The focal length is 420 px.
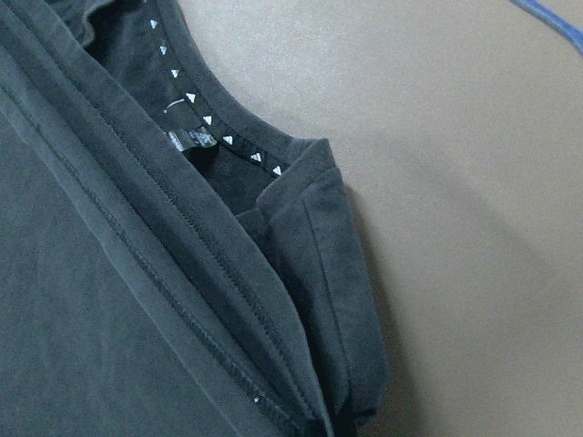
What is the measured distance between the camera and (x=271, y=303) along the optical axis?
7.76 inches

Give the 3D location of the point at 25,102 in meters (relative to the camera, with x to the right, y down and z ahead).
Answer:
(-0.160, -0.069, 0.252)

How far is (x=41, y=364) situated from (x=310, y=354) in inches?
6.57

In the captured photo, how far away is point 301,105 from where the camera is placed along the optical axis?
233mm

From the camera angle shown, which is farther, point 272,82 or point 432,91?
point 272,82

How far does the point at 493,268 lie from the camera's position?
0.195 m

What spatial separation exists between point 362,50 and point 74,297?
217mm

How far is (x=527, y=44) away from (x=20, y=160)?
0.979ft

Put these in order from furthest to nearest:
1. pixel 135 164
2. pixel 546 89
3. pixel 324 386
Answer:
pixel 135 164 > pixel 546 89 > pixel 324 386

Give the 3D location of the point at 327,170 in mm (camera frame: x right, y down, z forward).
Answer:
(17, -23, 205)

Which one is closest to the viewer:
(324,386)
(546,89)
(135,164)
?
(324,386)

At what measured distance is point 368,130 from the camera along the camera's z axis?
22.1cm

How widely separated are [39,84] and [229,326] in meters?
0.187

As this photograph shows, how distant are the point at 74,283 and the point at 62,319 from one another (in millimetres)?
22

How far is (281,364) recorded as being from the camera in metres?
0.187

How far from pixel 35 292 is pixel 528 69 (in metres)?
0.300

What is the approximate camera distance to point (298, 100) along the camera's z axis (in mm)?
234

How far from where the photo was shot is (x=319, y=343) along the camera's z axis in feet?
0.607

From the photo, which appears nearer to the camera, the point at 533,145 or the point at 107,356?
the point at 533,145

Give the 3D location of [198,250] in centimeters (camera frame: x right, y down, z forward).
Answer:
(-4.7, 1.7, 21.0)

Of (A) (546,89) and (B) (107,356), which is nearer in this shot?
(A) (546,89)

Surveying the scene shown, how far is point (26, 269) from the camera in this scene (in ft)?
0.851

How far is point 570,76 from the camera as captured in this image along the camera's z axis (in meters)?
0.199
